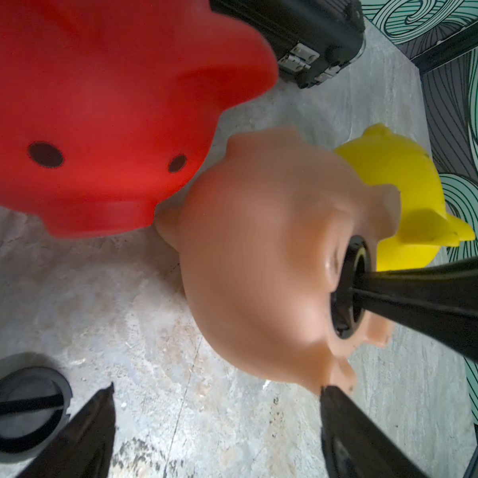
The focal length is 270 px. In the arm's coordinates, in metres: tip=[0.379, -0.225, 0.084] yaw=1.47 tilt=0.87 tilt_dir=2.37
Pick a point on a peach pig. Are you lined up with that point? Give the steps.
Peach pig: pixel (262, 265)
Spot straight below the gripper: (140, 357)
Offset right in the image ~ 0.020 m
Offset up in the image ~ 0.044 m
Image right, in the arm's axes = (cos(yaw), sin(yaw)) = (cos(1.47), sin(1.47)) = (0.101, 0.995)
Image up, in the arm's axes = (-sin(yaw), cos(yaw)) = (-0.995, 0.101)
Move = offset right * image right + offset up * image up = 0.020 * (0.101, 0.995) + 0.044 * (-0.995, 0.101) = (-0.042, 0.024) m
Target = tip + move = (0.379, -0.225) + (-0.042, 0.024) = (0.337, -0.201) m
Distance to move = sqrt((-0.042)**2 + 0.024**2) = 0.048 m
Lined up (within 0.02 m)? 0.048 >= 0.02, so no
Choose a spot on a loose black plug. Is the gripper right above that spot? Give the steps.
Loose black plug: pixel (22, 414)
Spot straight below the gripper: (140, 357)
Offset right in the image ~ -0.054 m
Offset up in the image ~ -0.014 m
Image right, in the arm's axes = (cos(yaw), sin(yaw)) = (cos(1.47), sin(1.47)) = (0.101, 0.995)
Image up, in the arm's axes = (-sin(yaw), cos(yaw)) = (-0.995, 0.101)
Move = offset right * image right + offset up * image up = -0.054 * (0.101, 0.995) + (-0.014) * (-0.995, 0.101) = (0.008, -0.055) m
Target = tip + move = (0.379, -0.225) + (0.008, -0.055) = (0.387, -0.280) m
Distance to move = sqrt(0.008**2 + (-0.055)**2) = 0.056 m
Lined up (within 0.02 m)? 0.056 >= 0.02, so no
